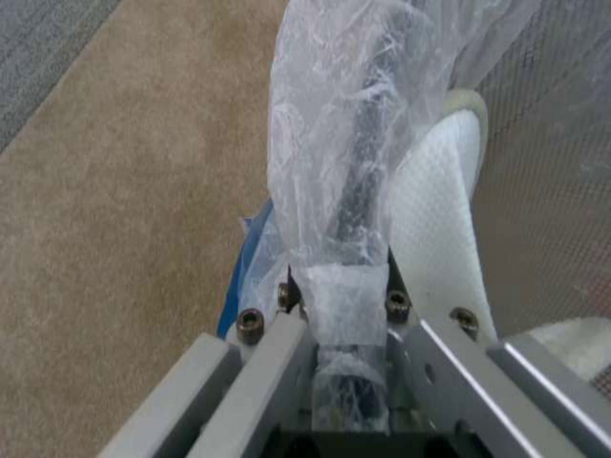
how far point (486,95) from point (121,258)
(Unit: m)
roughly 0.394 m

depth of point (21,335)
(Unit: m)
roughly 0.332 m

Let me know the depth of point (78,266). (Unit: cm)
roughly 36.7 cm

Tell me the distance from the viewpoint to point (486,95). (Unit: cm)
roughly 17.3 cm

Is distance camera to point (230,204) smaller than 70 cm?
yep

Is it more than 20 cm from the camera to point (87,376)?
yep

